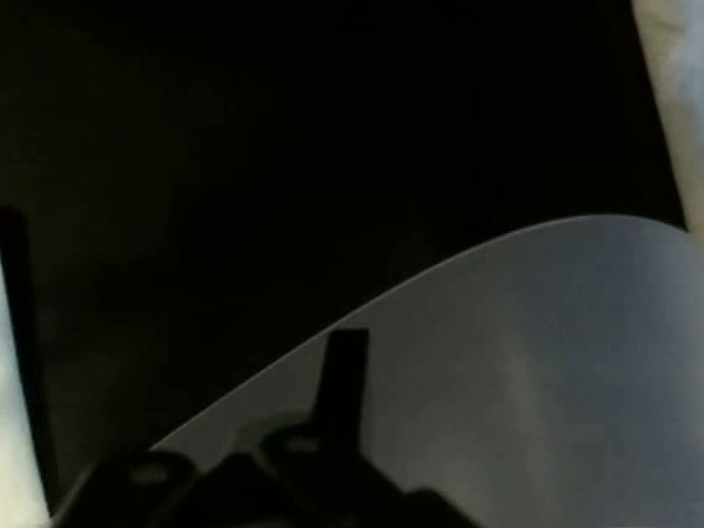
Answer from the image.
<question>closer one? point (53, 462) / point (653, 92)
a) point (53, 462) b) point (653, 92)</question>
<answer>a</answer>
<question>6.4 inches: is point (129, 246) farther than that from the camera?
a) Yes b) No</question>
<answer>a</answer>
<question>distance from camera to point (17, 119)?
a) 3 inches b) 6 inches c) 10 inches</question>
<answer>c</answer>
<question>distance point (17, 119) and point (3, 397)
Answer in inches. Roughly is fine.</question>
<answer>3 inches</answer>
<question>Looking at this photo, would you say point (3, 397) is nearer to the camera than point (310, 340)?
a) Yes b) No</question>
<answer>a</answer>
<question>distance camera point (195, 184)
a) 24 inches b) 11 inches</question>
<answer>b</answer>
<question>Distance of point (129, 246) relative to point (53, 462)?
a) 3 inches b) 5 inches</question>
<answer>a</answer>
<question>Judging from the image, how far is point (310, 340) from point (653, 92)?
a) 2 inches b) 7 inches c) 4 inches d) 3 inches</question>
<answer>b</answer>
